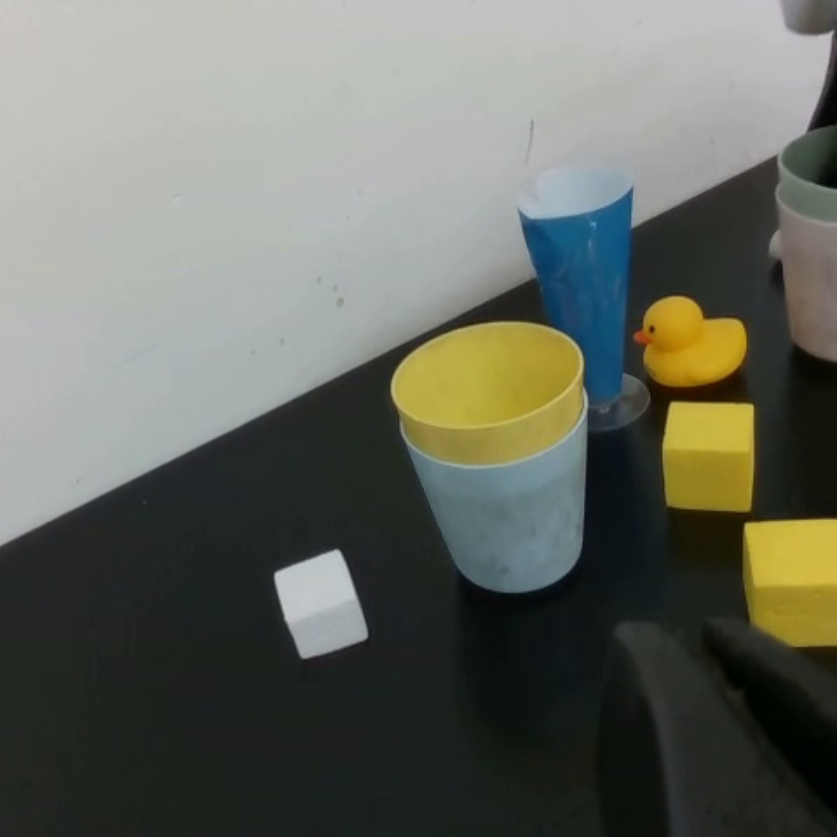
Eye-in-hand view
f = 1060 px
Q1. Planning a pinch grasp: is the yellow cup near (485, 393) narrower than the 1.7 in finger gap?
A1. no

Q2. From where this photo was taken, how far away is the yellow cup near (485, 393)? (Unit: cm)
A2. It's 48.0 cm away.

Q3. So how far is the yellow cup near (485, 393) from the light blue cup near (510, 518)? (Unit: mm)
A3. The distance is about 60 mm.

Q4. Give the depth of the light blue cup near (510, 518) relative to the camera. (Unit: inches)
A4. The depth is 18.0 in.

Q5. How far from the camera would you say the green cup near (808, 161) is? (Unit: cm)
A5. It's roughly 56.1 cm from the lens.

